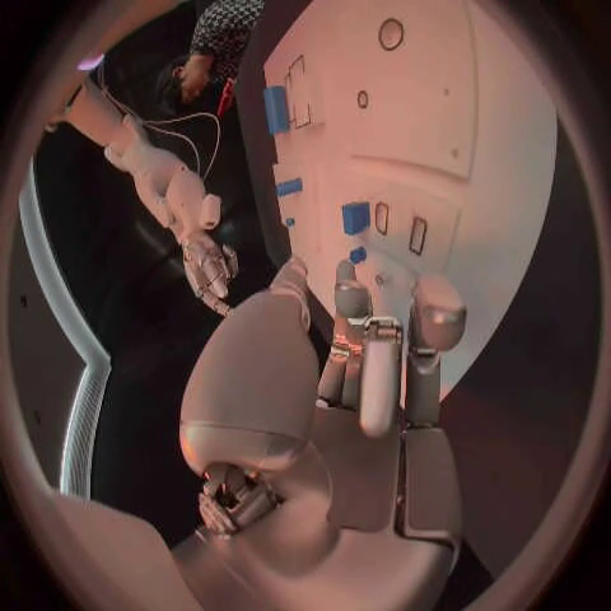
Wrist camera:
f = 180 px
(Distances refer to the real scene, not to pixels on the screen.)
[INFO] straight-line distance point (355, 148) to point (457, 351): 7 inches
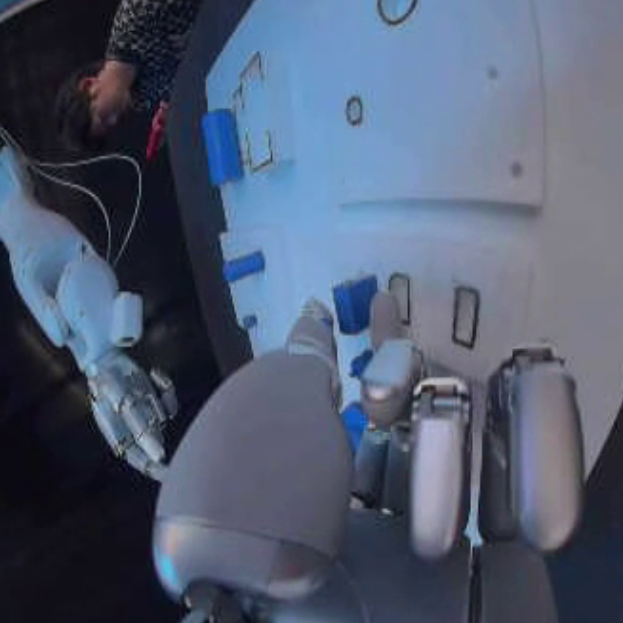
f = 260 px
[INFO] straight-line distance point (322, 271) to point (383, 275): 2 inches
